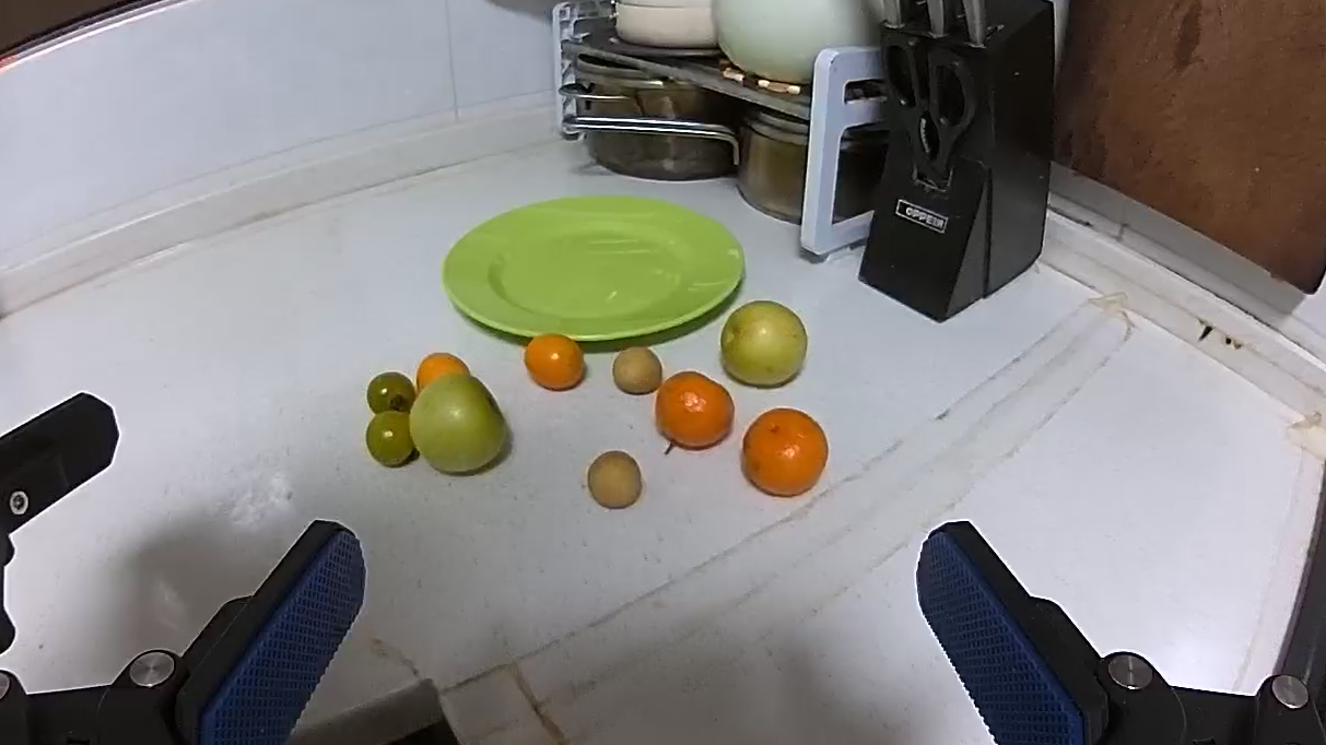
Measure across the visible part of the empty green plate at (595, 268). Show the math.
Real size ≈ 22.3 cm
Opposite edges: (442, 269), (744, 269)
Apparent size = 744 − 442 = 302 px
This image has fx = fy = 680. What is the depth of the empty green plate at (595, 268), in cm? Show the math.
Depth = focal length × real size / apparent size = 680 × 22.3 / 302 = 50.2 cm
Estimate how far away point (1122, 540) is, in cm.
27.7
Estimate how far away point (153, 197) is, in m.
0.563
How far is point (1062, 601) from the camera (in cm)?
25.3
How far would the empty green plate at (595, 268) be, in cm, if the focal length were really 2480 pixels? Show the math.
Depth = focal length × real size / apparent size = 2480 × 22.3 / 302 = 183.1 cm
